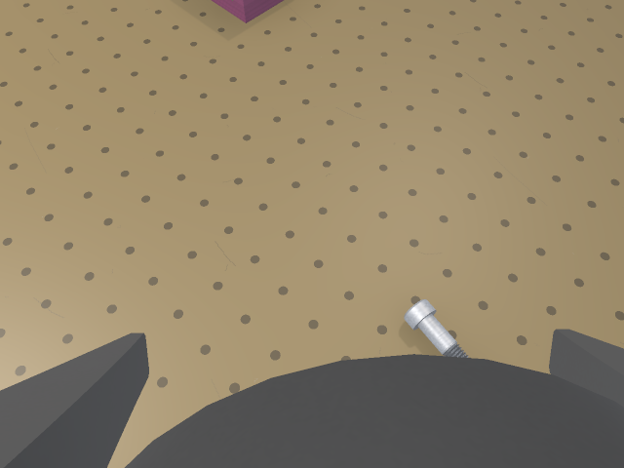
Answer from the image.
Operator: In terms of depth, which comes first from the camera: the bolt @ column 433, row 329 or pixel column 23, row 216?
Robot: bolt @ column 433, row 329
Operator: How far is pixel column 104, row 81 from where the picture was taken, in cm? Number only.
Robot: 35.8
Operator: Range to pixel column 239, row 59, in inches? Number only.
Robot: 14.6
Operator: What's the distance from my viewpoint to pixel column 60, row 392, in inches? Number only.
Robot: 3.8
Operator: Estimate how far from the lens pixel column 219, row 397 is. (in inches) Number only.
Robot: 9.6
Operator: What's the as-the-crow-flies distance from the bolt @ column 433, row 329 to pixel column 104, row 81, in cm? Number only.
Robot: 28.4
